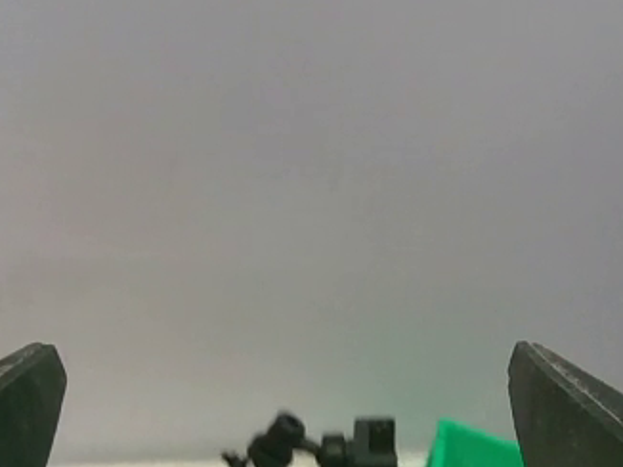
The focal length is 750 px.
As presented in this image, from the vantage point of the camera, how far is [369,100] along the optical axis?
0.656 meters

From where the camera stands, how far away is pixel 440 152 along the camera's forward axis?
0.707 meters

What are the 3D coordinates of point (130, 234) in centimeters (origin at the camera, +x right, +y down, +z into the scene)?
(-15.1, 0.1, 62.9)

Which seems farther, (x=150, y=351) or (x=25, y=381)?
(x=150, y=351)

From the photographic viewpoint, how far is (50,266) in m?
0.617

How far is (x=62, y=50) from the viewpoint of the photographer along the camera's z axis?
549mm

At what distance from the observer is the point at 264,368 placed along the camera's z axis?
743 mm

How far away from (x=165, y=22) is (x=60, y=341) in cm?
28.3

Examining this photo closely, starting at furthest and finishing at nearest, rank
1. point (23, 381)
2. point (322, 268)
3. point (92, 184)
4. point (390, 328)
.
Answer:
point (390, 328) → point (322, 268) → point (92, 184) → point (23, 381)

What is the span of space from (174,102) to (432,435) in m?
0.509

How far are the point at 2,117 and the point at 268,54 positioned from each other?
0.207 metres

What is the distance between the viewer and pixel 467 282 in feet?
2.593

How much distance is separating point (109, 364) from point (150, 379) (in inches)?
1.69

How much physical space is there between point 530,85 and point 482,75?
0.183ft

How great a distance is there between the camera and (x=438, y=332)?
31.80 inches

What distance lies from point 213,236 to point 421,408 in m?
0.347

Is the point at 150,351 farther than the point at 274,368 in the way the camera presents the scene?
No

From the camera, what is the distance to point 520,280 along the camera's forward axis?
819 mm

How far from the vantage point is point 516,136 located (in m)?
0.731

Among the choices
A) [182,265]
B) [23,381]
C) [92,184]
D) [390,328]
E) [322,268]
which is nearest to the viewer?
[23,381]

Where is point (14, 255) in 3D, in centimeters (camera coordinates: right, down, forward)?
(-23.8, 1.8, 60.1)

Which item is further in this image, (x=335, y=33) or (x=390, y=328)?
(x=390, y=328)

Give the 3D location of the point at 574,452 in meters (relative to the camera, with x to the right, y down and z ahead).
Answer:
(0.039, 0.033, 0.110)
